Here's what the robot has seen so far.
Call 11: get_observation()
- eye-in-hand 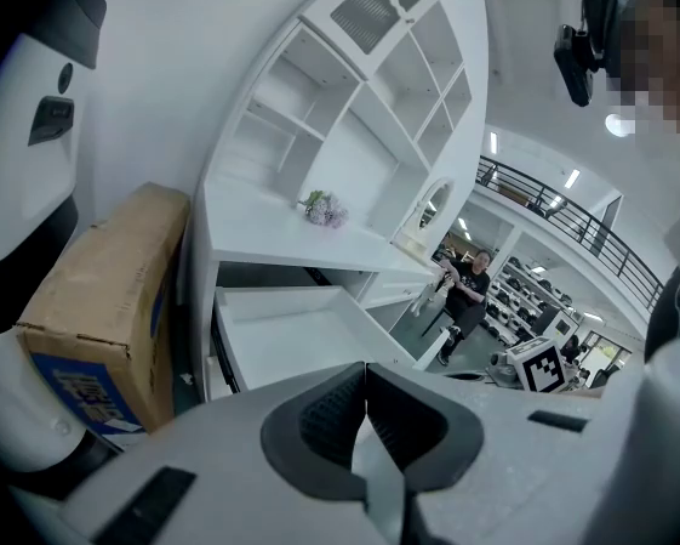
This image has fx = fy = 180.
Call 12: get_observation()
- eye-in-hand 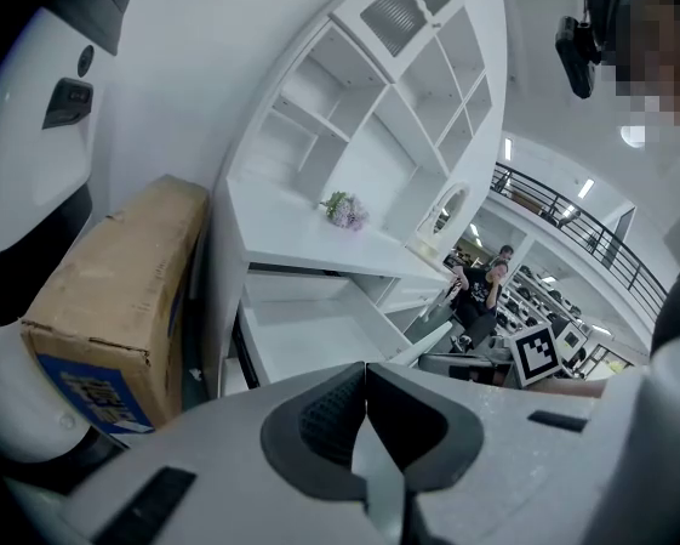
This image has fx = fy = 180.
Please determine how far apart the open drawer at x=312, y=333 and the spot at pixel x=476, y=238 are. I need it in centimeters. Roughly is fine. I get 503 centimeters.
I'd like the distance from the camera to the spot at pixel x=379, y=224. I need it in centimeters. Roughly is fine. About 121 centimeters from the camera.
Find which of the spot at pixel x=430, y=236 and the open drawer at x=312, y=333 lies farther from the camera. The spot at pixel x=430, y=236 sits farther back.
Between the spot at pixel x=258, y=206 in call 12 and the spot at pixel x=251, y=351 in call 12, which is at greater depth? The spot at pixel x=258, y=206 in call 12, by depth.
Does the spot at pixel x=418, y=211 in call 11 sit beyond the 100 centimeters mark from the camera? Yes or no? Yes
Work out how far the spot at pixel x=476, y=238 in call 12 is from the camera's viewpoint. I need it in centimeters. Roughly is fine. Looks like 386 centimeters.
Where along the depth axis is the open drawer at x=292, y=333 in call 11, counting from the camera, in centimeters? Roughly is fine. It's 41 centimeters away.
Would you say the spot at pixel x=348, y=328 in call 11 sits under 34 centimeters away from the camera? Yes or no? No
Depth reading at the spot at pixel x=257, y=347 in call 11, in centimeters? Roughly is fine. It's about 33 centimeters away.
